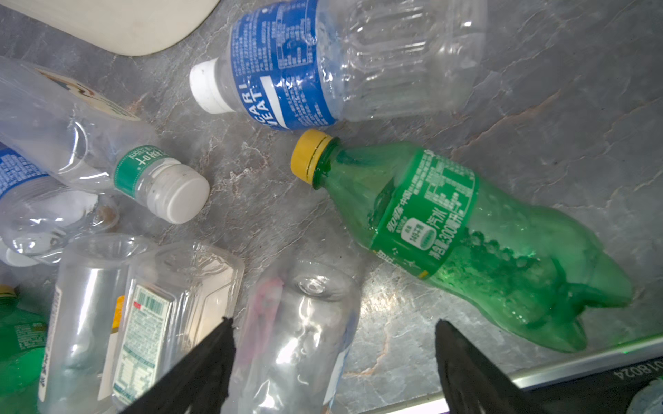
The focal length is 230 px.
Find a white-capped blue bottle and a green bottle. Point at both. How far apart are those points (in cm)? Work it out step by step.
White-capped blue bottle: pixel (318, 62), depth: about 11.2 cm
Green bottle: pixel (507, 253), depth: about 10.1 cm
Gap across the image: about 11.8 cm
Depth gap = 11.2 - 10.1 = 1.1 cm
Straight-line distance = sqrt(gap across the image^2 + depth gap^2) = sqrt(11.8^2 + 1.1^2) = 11.9 cm
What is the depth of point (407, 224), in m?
0.10
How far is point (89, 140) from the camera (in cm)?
16.0
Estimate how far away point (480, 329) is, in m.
0.15
